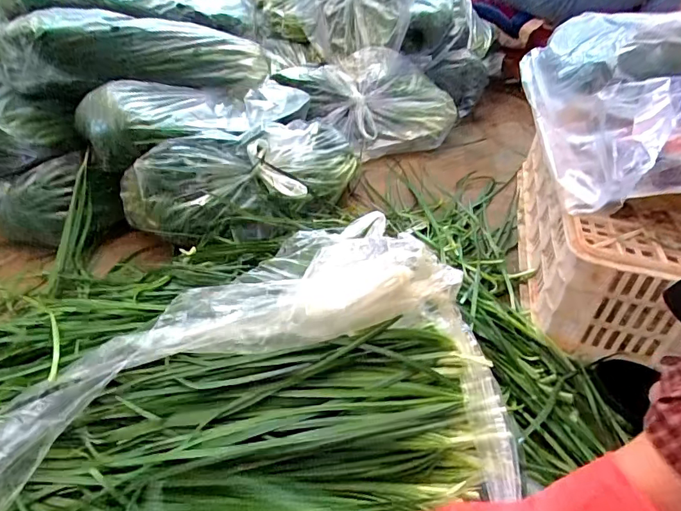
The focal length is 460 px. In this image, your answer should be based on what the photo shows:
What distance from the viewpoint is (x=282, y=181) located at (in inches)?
29.27

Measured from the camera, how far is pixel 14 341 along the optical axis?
528mm

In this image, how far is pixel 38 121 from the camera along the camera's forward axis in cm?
70.1

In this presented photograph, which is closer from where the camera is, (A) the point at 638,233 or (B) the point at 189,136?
(A) the point at 638,233

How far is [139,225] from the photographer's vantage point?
2.370 ft

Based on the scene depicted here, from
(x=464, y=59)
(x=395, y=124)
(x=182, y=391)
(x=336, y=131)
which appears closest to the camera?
(x=182, y=391)

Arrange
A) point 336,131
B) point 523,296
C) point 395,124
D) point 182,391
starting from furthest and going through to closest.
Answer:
point 395,124 > point 336,131 > point 523,296 > point 182,391

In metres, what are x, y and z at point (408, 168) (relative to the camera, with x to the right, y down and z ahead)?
(0.154, -0.199, 1.039)

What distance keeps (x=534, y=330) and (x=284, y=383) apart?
0.37 metres

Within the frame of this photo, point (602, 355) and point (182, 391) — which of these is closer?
point (182, 391)

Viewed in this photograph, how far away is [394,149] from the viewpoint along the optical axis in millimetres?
1054

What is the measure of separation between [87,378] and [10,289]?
306mm

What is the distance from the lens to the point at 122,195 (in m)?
0.73

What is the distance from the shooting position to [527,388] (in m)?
0.58

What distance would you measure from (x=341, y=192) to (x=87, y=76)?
47.2cm

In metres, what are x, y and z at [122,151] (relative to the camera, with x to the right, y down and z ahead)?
(-0.339, -0.163, 0.695)

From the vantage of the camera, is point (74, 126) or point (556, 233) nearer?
point (556, 233)

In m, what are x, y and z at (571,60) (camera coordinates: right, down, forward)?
(0.305, -0.257, 0.604)

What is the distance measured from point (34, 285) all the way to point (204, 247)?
25.1cm

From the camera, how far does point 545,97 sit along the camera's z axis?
0.65 m

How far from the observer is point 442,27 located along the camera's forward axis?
1179 mm

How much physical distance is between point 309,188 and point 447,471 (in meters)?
0.50

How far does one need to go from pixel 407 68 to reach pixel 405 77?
1.48 inches
